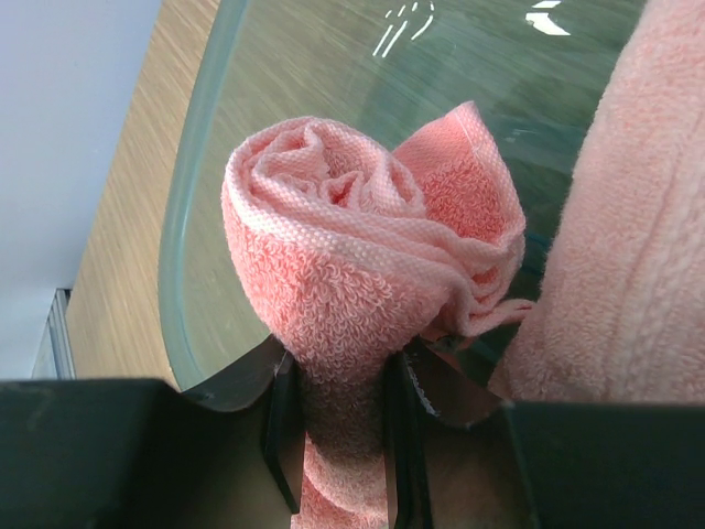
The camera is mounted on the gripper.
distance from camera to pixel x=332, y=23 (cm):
27.5
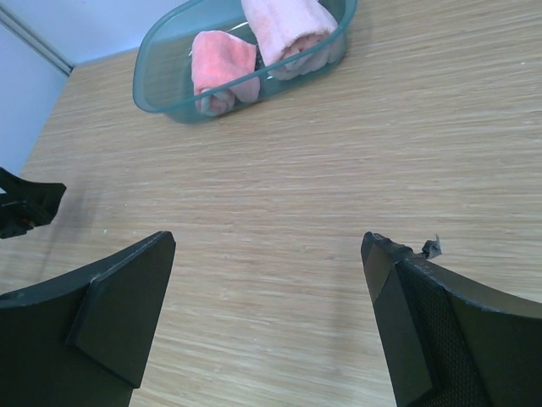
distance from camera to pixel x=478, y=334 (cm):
6.6
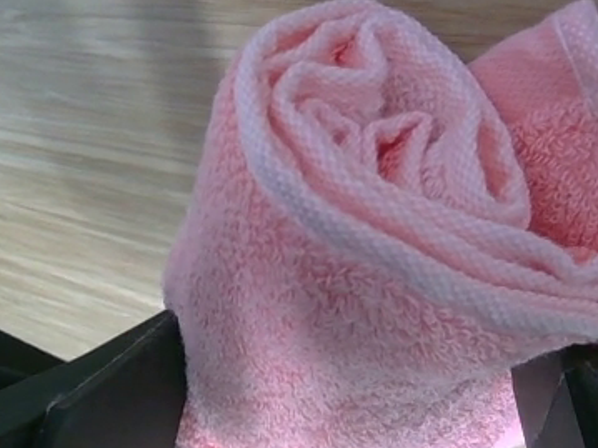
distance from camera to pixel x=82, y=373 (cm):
10.7
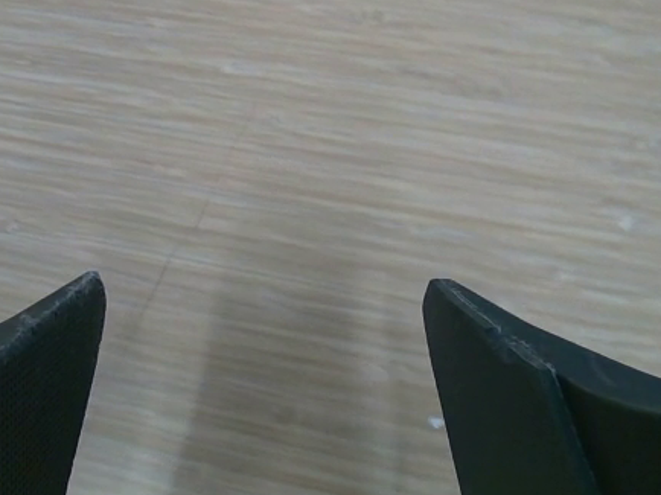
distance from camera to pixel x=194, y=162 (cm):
22.6
